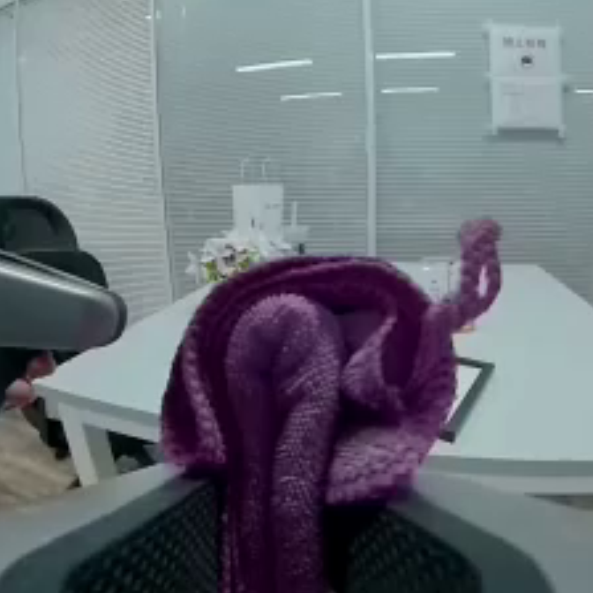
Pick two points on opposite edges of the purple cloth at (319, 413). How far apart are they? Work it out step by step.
Real span ≈ 6.3 cm
Endpoints: (179, 356), (424, 456)
Apparent span = √((424 - 179)² + (456 - 356)²) = 265 px
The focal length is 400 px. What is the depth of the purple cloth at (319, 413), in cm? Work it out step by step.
Distance from the camera = focal length × real span / apparent span = 400 × 6.3 / 265 = 9.5 cm
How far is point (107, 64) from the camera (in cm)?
193.7
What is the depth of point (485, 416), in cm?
44.3
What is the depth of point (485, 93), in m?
1.486
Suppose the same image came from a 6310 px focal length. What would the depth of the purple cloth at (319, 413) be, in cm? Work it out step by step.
Distance from the camera = focal length × real span / apparent span = 6310 × 6.3 / 265 = 150.0 cm
